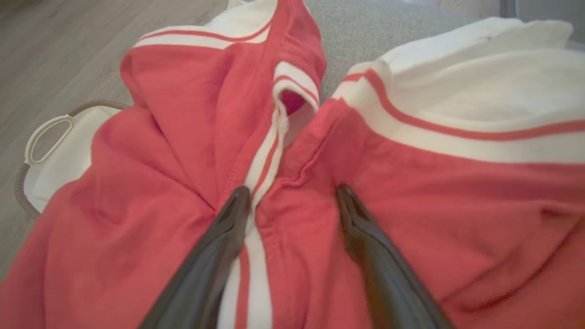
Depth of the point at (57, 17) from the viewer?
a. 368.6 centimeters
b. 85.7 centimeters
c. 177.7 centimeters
b.
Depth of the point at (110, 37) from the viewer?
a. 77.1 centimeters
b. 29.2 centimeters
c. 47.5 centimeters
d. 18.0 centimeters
a.
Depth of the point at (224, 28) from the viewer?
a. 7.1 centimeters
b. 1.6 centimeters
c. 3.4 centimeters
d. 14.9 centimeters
d.
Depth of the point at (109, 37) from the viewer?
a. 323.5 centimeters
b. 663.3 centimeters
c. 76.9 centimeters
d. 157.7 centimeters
c.
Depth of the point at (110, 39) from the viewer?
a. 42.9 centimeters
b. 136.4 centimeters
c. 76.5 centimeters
c.
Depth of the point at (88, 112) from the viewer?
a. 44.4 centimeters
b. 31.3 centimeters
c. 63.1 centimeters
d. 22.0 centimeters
a.
